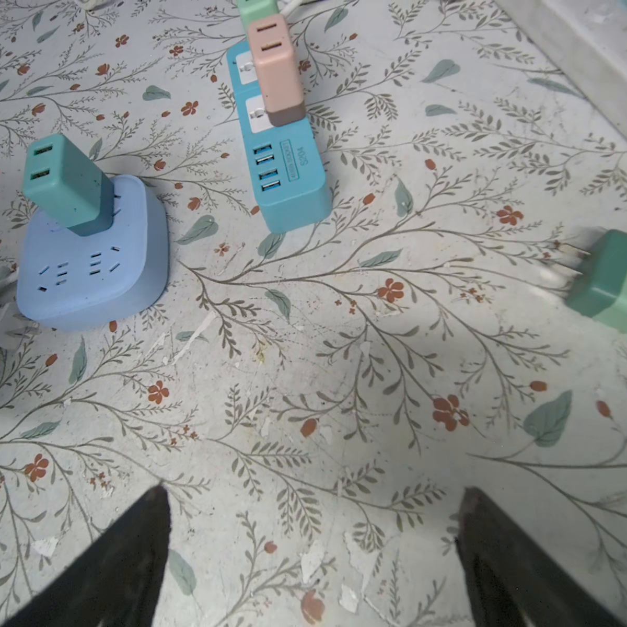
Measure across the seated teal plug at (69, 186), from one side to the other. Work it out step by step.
True span ≈ 4.3 cm
Opposite edges: (46, 213), (91, 161)
Span in pixels = sqrt((91 - 46)^2 + (213 - 161)^2) = 69 px
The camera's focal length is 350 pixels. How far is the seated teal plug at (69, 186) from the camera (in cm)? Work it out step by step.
Distance from the camera = focal length * true span / span in pixels = 350 * 4.3 / 69 = 21.8 cm
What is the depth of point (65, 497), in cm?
21.6
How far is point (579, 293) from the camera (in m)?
0.19
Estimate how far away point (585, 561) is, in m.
0.16
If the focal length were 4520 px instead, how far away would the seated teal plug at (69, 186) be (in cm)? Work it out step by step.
Distance from the camera = focal length * true span / span in pixels = 4520 * 4.3 / 69 = 281.7 cm
